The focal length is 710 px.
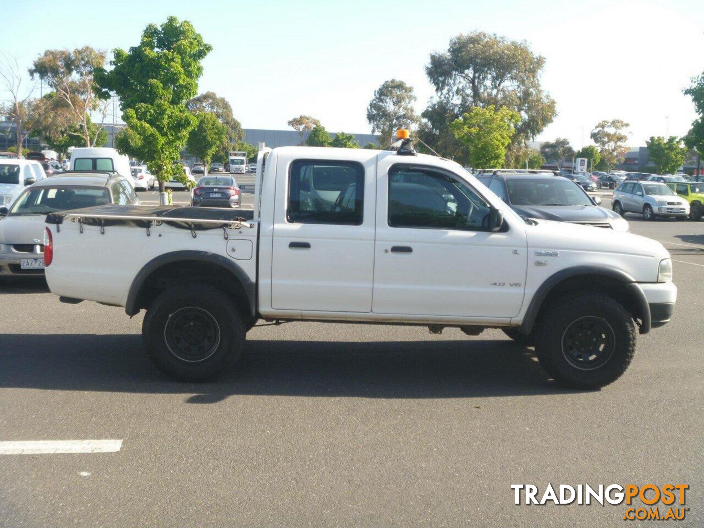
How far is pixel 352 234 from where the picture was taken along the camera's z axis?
5969 mm

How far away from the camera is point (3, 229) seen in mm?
10141

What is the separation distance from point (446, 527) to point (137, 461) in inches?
79.6

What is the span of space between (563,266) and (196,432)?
3.31 metres

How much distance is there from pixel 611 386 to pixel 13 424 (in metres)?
4.96

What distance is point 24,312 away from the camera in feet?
29.2

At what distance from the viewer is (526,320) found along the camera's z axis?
239 inches

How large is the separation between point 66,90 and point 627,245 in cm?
6219

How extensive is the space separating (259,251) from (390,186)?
125cm

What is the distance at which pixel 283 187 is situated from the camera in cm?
604

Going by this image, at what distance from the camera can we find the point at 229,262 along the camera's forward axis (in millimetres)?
5977

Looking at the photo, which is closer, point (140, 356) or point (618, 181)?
point (140, 356)

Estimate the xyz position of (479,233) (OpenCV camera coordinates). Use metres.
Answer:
(1.09, -0.26, 6.02)

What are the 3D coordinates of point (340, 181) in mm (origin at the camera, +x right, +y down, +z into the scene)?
(-102, -711, 6098)

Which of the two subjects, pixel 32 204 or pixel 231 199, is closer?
pixel 32 204

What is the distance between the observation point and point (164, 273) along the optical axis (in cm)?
620

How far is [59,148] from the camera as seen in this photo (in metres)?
71.7

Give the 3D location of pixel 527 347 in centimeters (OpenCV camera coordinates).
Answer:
(193, 91, 773)

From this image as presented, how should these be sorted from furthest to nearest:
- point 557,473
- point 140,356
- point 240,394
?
point 140,356 > point 240,394 > point 557,473

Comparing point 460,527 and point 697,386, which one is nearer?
point 460,527

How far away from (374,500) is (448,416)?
62.2 inches

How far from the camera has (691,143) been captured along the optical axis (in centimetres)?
2983

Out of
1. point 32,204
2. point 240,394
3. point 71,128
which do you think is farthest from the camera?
point 71,128
